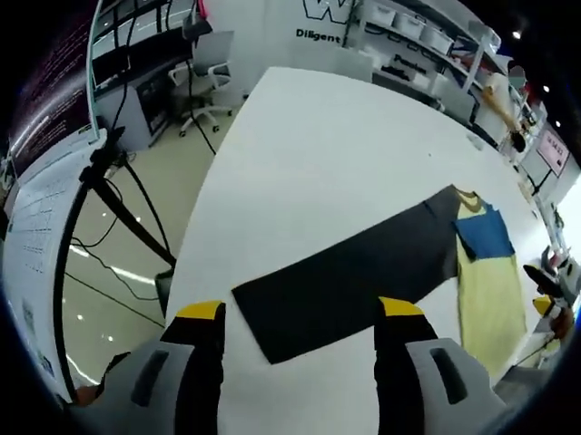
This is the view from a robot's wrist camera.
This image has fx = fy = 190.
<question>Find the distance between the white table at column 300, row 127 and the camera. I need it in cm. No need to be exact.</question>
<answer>36cm.</answer>
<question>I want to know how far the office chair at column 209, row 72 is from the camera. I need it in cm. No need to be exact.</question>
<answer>107cm.</answer>
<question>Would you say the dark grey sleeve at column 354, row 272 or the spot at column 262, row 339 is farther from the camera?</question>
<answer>The dark grey sleeve at column 354, row 272.</answer>
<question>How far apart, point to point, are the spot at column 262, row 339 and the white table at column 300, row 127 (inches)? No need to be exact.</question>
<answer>14in.</answer>
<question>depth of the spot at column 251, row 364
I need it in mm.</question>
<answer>141mm.</answer>
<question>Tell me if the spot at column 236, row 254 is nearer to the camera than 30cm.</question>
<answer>Yep.</answer>
